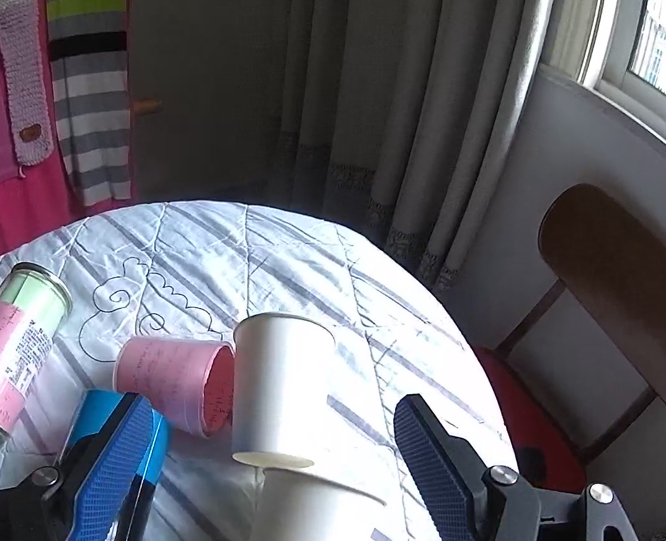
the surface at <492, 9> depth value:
50.7 cm
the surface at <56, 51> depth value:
60.9 cm
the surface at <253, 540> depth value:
15.3 cm
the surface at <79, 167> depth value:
80.4 cm
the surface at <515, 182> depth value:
68.6 cm
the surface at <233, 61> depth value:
115.6 cm
